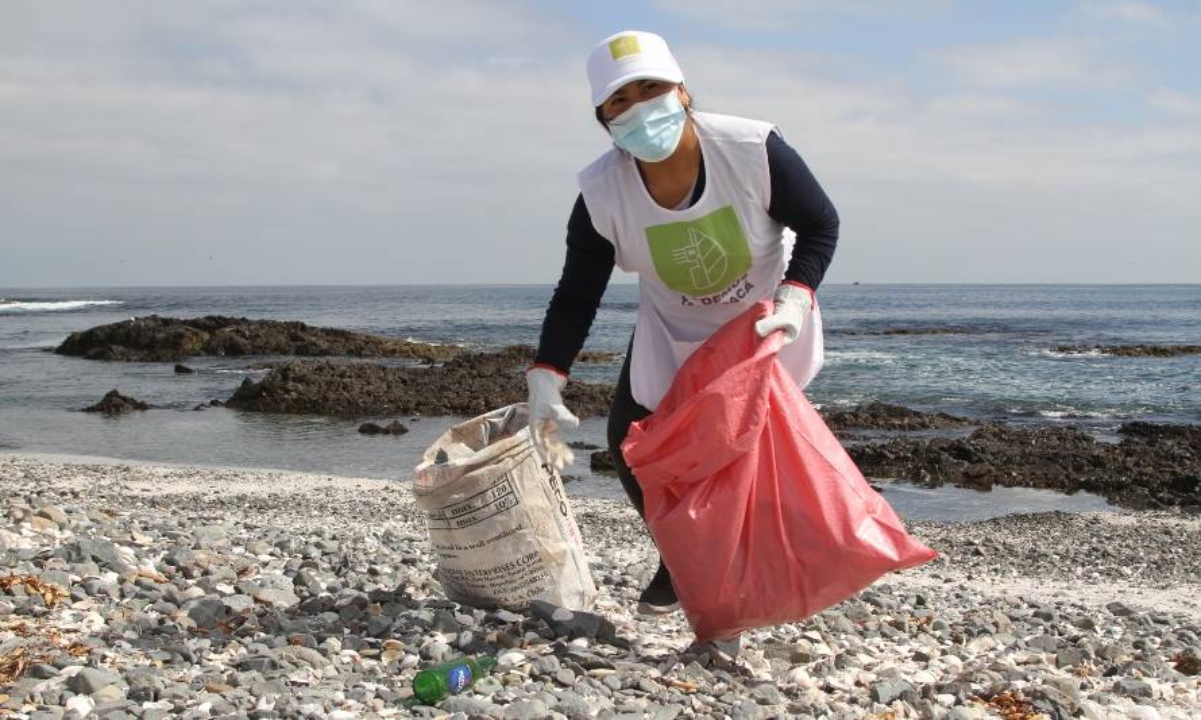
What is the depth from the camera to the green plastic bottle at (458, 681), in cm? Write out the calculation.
Opposite edges: (413, 696), (494, 659)
Physical size parallel to the image plane ≈ 25.3 cm
Size in the image = √((494 - 413)² + (696 - 659)²) = 89 px
Focal length ≈ 1060 px
Distance = focal length × physical size / size in the image = 1060 × 25.3 / 89 = 301.3 cm
